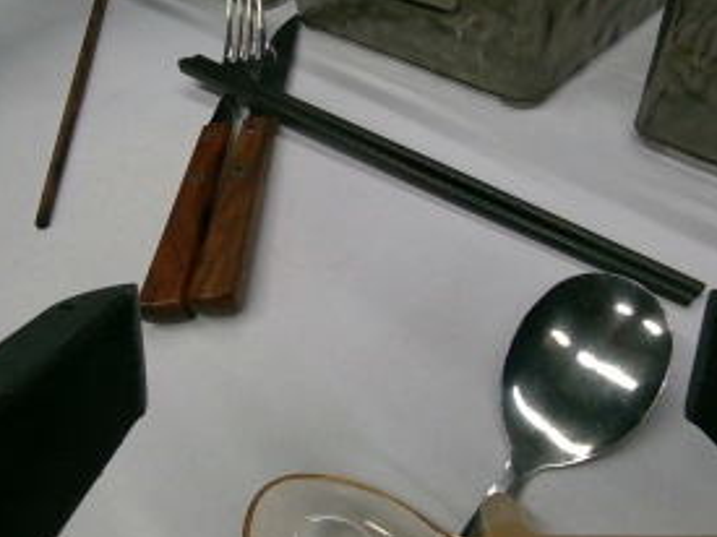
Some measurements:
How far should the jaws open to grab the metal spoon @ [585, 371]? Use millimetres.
35 mm
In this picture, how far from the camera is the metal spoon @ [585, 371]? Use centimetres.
13.7 cm
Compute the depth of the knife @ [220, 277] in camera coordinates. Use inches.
6.9 in
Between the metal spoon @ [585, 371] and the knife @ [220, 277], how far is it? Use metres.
0.106 m
